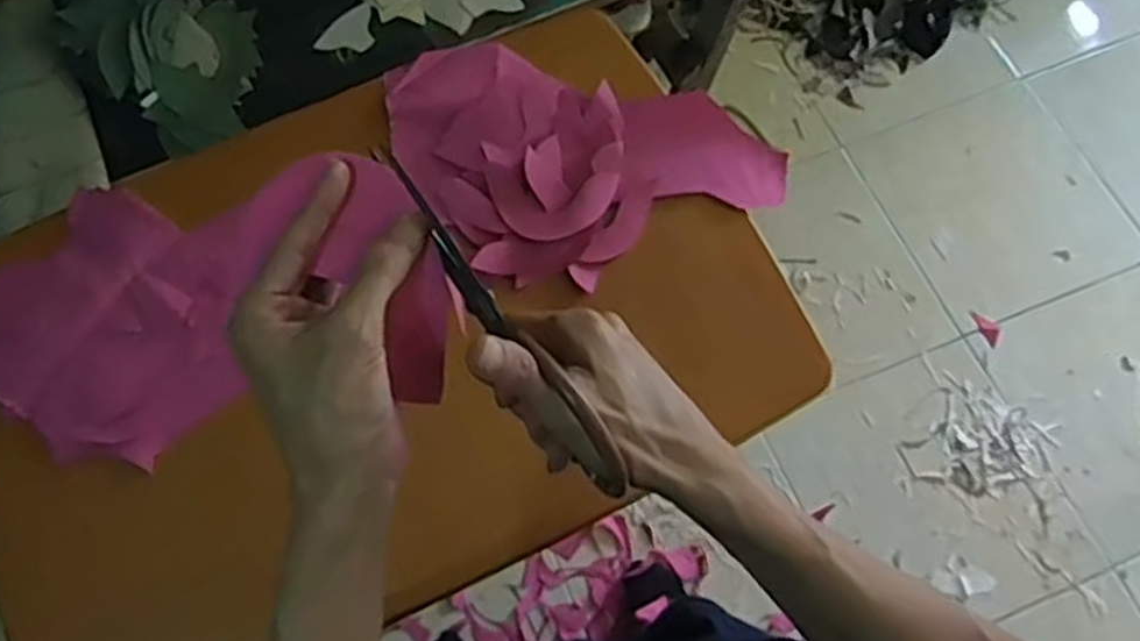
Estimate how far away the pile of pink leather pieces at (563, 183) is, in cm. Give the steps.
Edge pixels: (385, 98), (786, 196)
True size ≈ 42.2 cm
Apparent size = √((786 - 385)² + (196 - 98)²) = 413 px
Focal length ≈ 880 px
Depth = focal length · true size / apparent size = 880 · 42.2 / 413 = 89.9 cm
